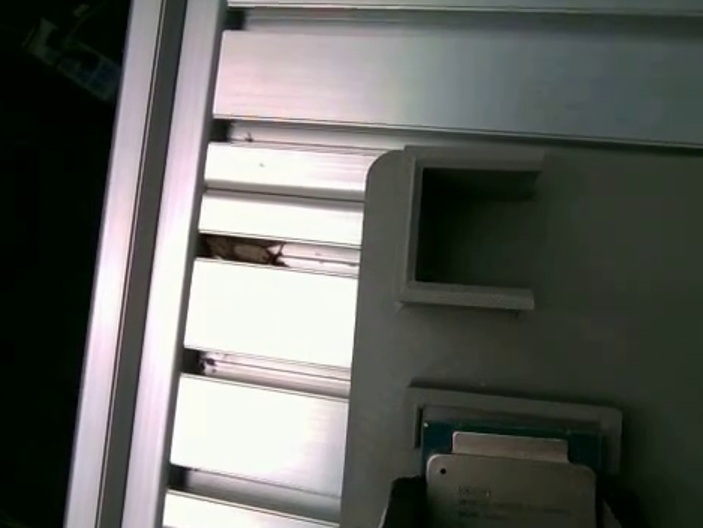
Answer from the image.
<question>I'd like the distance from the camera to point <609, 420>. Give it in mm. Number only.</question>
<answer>156</answer>
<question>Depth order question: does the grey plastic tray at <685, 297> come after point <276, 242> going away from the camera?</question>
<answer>No</answer>
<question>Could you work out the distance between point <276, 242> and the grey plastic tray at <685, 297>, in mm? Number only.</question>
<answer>121</answer>
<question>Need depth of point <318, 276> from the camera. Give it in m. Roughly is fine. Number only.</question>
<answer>0.19</answer>
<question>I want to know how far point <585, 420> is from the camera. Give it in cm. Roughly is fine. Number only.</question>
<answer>16</answer>
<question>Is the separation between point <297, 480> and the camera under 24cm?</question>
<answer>Yes</answer>
